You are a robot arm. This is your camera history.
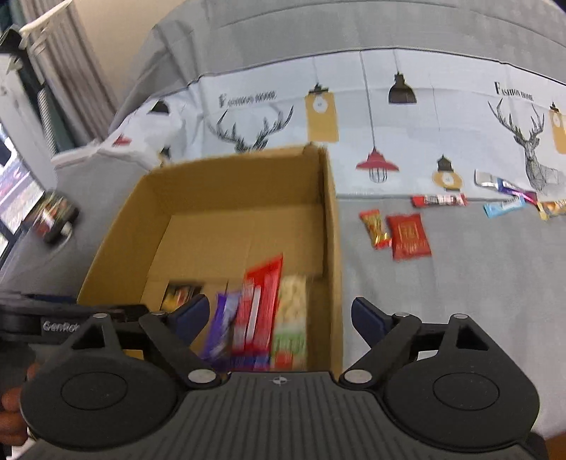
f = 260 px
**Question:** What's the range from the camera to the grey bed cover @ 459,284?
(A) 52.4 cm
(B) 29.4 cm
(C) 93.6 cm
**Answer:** B

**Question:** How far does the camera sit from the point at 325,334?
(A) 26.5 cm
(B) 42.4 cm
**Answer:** A

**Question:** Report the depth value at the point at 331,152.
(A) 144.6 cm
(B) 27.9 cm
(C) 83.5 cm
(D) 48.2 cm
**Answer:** D

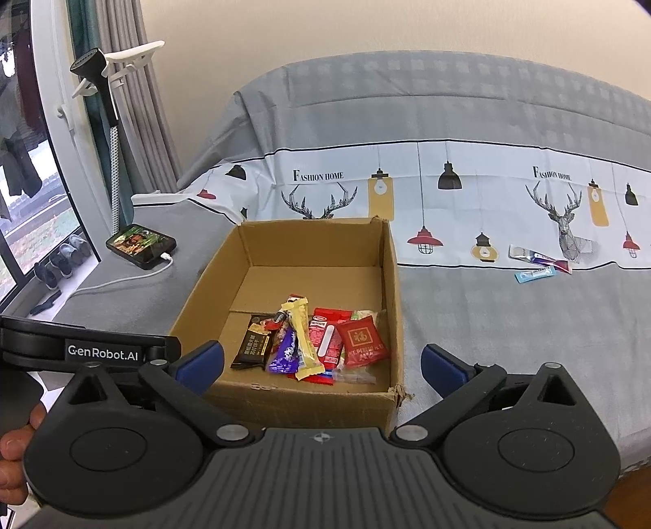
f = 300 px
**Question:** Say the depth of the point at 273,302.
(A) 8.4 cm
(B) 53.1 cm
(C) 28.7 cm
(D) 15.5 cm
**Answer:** B

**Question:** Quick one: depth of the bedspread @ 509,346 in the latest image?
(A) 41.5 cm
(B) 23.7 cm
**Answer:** A

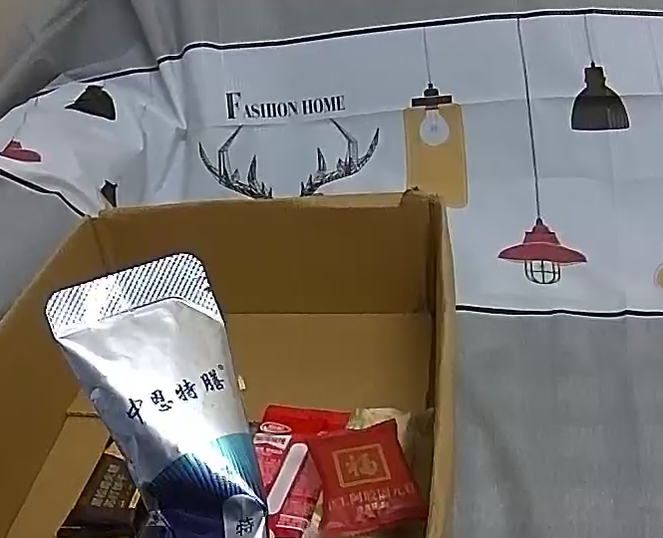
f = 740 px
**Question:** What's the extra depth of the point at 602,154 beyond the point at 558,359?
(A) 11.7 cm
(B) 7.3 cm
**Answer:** A

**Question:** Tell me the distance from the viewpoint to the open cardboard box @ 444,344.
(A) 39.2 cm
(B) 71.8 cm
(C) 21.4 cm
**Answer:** A

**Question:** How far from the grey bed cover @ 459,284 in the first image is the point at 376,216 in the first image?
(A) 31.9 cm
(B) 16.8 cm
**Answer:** B

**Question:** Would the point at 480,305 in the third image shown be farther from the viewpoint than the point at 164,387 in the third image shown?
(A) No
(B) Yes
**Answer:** B

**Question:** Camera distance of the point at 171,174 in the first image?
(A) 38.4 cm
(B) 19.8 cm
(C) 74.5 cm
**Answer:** A

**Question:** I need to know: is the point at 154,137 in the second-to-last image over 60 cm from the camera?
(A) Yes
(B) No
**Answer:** A

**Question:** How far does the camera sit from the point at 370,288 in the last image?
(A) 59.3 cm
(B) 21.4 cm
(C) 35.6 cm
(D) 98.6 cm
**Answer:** A

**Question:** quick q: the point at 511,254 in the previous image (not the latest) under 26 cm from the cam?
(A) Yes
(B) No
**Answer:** B

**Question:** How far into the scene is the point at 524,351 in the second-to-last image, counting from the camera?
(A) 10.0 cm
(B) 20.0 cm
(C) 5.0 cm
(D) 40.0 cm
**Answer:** D

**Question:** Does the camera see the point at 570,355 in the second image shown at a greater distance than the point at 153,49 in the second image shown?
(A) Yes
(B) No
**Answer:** B

